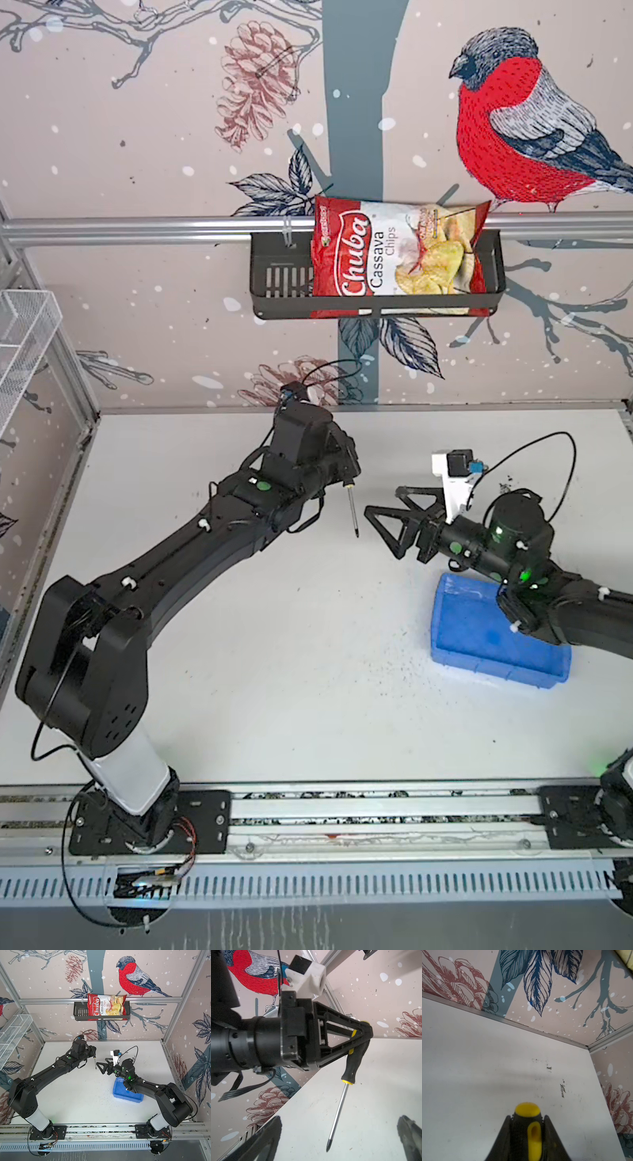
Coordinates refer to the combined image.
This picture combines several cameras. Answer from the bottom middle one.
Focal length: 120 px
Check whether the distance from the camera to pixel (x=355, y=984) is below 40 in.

yes

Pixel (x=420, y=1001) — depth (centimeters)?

34.8 cm

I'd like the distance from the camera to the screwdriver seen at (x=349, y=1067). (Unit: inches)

5.6 in

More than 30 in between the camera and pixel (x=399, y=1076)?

no

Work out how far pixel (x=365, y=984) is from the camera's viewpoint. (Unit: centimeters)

49.8 cm

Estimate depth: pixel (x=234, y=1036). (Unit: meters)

0.137 m

